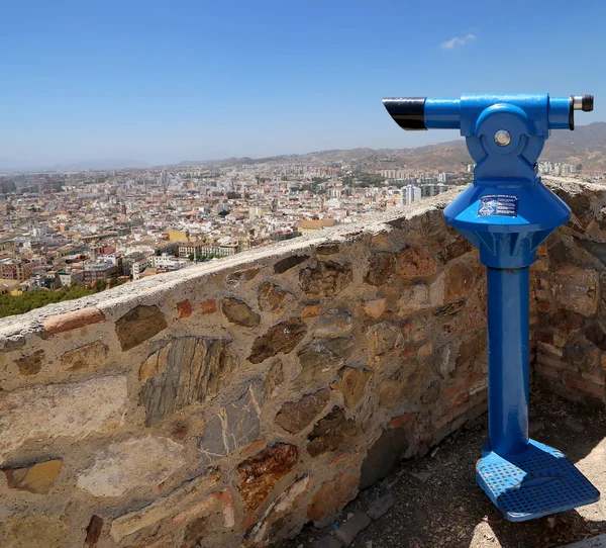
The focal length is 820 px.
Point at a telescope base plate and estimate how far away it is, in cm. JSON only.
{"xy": [533, 482], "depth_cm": 290.1}
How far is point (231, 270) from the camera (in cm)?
267.2
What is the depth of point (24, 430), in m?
2.324
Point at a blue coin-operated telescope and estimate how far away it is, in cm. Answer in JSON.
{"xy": [507, 260], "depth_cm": 275.2}
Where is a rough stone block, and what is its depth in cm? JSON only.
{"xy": [131, 466], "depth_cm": 254.5}
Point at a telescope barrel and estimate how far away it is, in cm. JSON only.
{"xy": [480, 102], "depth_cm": 267.4}
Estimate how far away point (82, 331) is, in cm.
239.0
